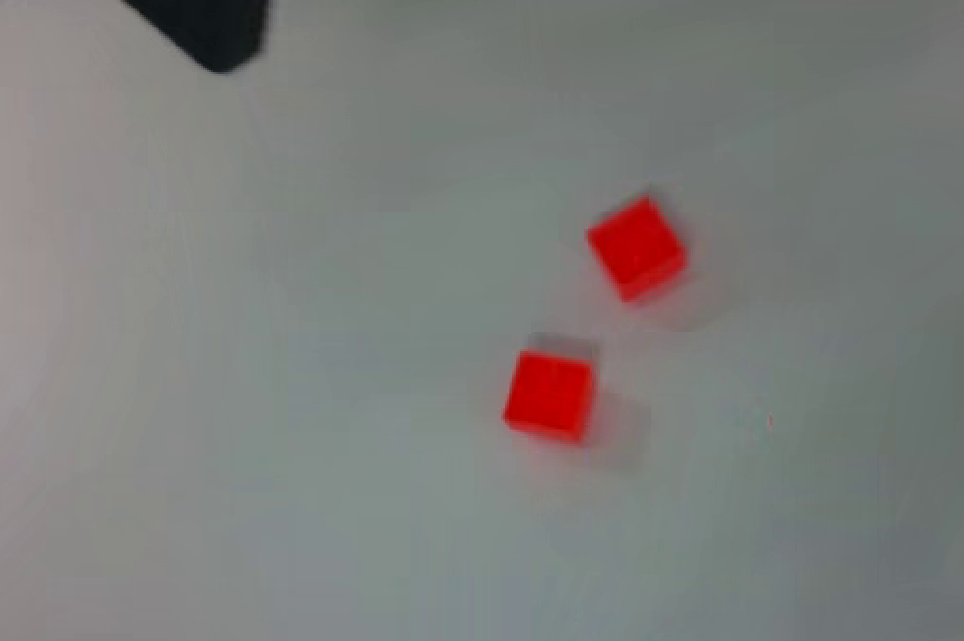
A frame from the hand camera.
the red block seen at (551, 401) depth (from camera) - 24.4 centimeters.
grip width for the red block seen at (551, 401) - 1.8 centimeters.
